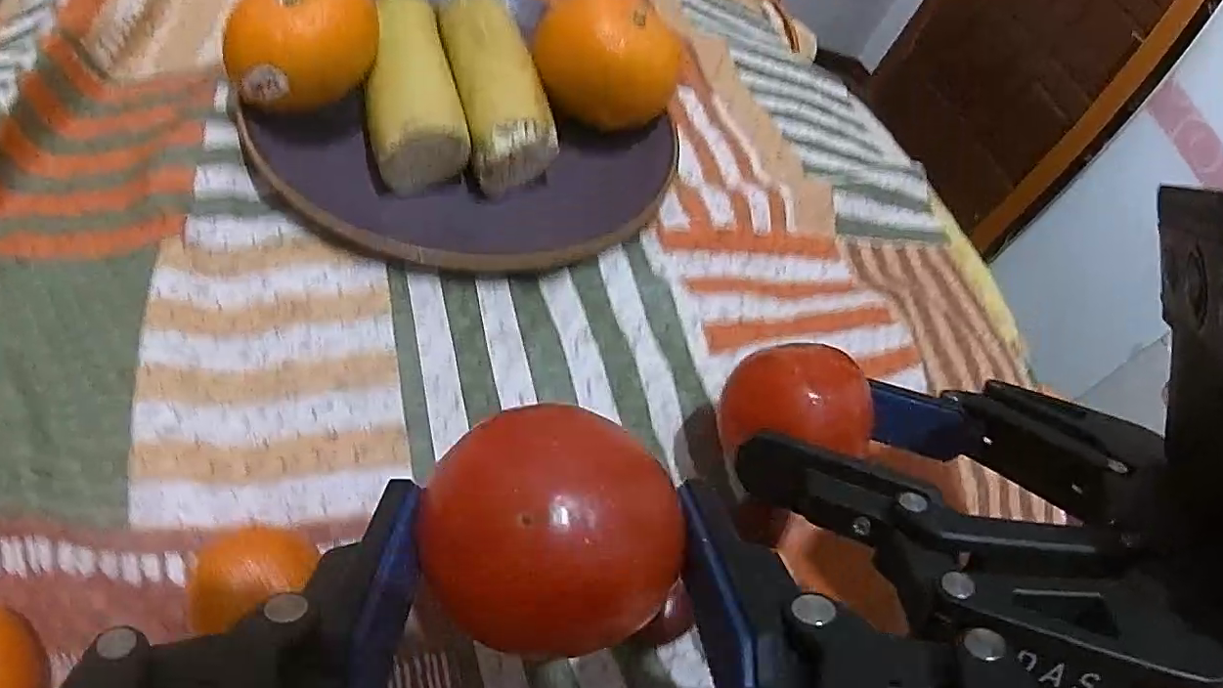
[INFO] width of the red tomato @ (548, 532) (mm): 47
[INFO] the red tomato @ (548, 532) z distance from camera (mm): 92
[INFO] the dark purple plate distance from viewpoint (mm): 244
